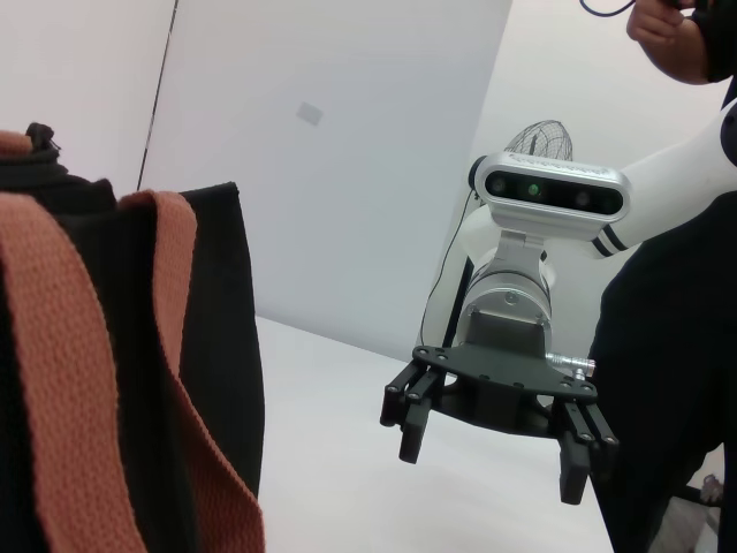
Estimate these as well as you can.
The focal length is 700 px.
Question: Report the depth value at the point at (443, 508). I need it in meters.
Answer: about 0.572 m

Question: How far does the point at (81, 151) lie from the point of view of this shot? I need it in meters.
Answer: about 0.798 m

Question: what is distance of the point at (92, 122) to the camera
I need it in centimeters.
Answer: about 80.1 cm

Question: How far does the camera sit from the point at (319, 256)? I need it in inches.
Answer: about 37.5 in

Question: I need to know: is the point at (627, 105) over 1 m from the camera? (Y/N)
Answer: Y

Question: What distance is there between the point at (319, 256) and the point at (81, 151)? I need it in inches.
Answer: about 12.7 in

